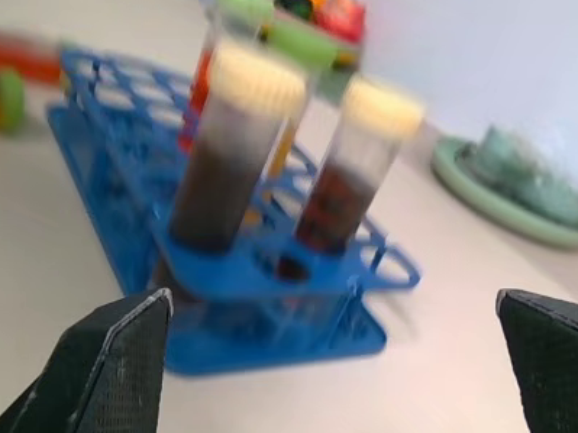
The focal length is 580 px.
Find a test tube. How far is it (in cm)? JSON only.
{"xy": [380, 119], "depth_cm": 23.1}
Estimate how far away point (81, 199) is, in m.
0.31
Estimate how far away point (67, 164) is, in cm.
32.5
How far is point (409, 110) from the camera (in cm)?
23.5
